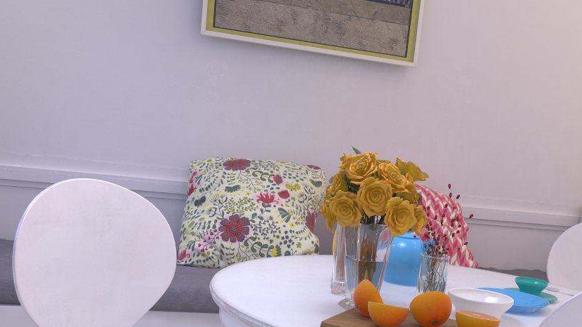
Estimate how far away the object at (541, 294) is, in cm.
170.7
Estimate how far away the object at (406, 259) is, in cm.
173.3
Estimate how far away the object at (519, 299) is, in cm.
156.9
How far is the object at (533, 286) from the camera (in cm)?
170.4
